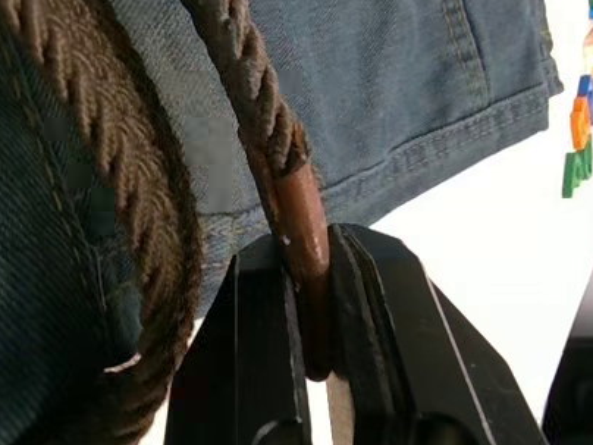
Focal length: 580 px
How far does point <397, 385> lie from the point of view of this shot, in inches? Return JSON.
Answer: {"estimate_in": 2.5}
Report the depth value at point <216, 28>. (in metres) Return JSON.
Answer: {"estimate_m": 0.074}
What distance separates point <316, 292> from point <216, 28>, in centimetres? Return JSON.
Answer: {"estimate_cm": 3.7}
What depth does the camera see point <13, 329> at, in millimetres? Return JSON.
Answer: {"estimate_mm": 80}
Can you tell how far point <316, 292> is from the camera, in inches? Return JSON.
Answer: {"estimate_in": 3.1}
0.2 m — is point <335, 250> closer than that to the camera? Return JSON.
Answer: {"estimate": true}
